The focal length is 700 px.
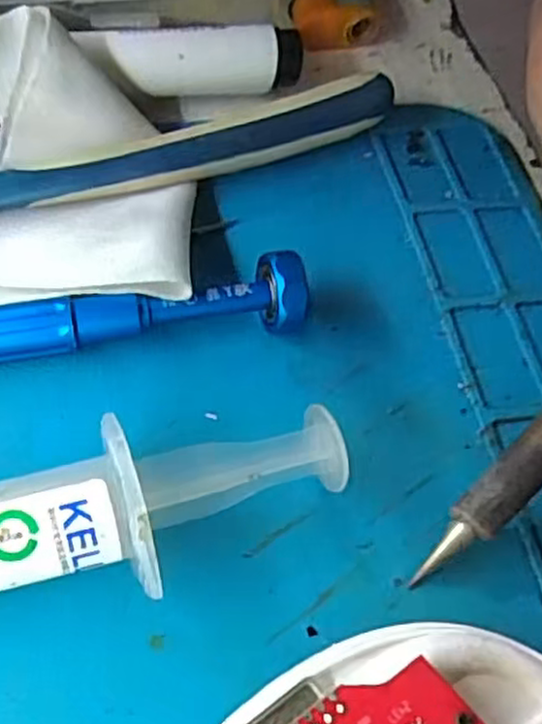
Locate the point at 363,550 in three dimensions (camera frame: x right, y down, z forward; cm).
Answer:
(1.6, 3.5, 13.5)

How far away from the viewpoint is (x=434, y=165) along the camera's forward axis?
19.3 centimetres

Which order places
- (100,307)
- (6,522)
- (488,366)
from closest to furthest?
(6,522) → (100,307) → (488,366)

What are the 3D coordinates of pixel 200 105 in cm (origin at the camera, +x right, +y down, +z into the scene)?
(-2.0, -6.6, 18.9)

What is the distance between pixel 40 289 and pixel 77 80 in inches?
2.08

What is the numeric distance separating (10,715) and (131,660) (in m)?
0.022

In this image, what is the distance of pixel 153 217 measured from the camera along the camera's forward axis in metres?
0.154

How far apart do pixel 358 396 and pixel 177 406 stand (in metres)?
0.037

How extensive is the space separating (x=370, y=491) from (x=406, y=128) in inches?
4.03

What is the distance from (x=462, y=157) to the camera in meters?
0.198

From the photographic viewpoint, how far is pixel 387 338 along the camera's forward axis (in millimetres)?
161

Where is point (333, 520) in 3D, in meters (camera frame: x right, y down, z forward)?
(0.010, 0.030, 0.136)

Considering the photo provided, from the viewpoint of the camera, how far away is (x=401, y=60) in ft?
0.710

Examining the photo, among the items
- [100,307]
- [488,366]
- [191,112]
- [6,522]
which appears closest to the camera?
[6,522]

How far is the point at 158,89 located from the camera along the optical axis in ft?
0.596

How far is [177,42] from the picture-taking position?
178mm

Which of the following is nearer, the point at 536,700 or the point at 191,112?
the point at 536,700

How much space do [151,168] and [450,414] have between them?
0.083 metres

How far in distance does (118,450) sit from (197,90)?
0.111m

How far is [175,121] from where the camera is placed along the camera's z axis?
7.40 inches

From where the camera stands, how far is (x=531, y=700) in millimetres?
117

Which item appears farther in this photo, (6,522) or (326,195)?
(326,195)

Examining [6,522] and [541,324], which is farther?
[541,324]
